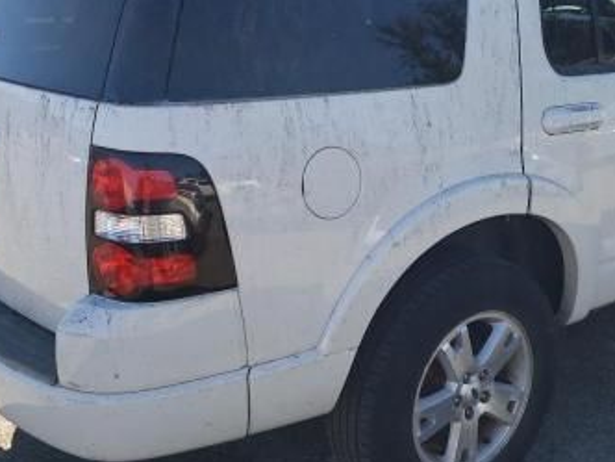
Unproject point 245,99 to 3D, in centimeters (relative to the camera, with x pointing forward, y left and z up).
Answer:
(234, 15, 32)

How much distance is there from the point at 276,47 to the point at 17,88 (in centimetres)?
68

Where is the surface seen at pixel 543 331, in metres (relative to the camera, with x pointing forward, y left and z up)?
(3.05, -0.76, -0.32)

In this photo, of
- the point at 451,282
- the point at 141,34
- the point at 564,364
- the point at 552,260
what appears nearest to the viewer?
the point at 141,34

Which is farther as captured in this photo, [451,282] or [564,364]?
[564,364]

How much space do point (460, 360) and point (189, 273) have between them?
966mm

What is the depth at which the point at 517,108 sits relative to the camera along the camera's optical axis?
281 cm

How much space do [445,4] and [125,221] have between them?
111 cm

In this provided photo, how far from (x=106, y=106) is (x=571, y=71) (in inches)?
58.5

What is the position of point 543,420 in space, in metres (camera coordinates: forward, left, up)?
(3.23, -0.80, -0.64)

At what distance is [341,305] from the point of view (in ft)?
8.35

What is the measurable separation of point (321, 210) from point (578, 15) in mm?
1197

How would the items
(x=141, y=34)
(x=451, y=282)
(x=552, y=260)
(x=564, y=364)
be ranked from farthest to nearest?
1. (x=564, y=364)
2. (x=552, y=260)
3. (x=451, y=282)
4. (x=141, y=34)

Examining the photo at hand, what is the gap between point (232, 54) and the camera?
2.34 metres

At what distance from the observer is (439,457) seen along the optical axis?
2.95 meters

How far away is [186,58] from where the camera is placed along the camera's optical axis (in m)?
2.29

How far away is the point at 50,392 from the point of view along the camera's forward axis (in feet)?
7.88

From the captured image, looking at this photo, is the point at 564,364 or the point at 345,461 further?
the point at 564,364

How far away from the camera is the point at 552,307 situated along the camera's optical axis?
10.9 ft

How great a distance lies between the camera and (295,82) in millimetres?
2416

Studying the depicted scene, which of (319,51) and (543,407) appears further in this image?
(543,407)

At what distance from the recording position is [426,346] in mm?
2717

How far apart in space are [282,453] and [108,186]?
150cm
